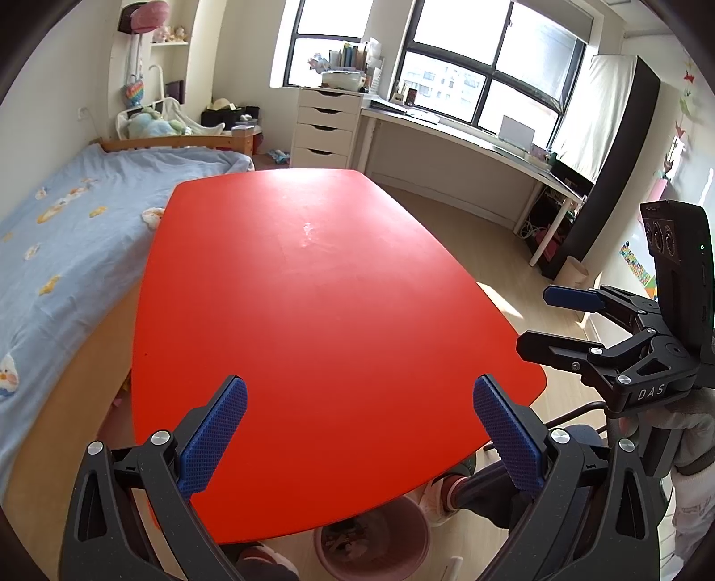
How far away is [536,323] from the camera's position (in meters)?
1.213

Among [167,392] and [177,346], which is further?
[177,346]

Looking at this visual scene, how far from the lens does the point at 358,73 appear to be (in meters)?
1.113

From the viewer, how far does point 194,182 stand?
55.1 cm

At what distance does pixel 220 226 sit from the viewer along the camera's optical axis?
1.425 feet

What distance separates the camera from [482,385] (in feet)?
0.330

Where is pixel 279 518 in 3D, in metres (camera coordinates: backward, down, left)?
(-0.170, 0.180, 0.068)

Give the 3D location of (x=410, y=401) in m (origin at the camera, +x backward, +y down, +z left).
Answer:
(-0.278, 0.105, -0.053)

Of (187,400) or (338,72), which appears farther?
(338,72)

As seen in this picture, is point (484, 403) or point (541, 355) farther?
point (541, 355)

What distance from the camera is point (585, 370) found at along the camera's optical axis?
102 mm

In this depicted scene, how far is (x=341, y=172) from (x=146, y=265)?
567mm

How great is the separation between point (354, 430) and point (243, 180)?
614mm

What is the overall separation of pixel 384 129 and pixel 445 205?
0.743 metres

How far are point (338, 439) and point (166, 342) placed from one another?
8.72 inches

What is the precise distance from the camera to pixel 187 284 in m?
0.326

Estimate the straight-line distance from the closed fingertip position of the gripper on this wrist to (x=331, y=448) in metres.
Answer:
0.141

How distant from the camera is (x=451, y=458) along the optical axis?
236mm

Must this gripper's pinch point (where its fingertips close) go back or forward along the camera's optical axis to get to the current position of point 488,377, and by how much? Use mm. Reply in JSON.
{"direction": "back", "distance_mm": 30}

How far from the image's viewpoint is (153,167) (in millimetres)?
727

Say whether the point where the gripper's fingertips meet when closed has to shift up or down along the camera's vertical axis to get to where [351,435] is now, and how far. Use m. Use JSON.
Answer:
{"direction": "down", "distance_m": 0.091}

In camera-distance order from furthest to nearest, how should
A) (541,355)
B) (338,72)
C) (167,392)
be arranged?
(338,72)
(167,392)
(541,355)

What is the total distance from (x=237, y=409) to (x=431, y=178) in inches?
83.69

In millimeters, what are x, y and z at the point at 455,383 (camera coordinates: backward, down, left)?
(-305, 96, -112)

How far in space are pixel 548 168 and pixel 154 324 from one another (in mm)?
2342

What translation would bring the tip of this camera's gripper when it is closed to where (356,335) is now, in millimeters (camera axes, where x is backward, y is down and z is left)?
(-197, 5, 4)

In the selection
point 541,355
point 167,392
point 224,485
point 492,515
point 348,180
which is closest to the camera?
point 541,355
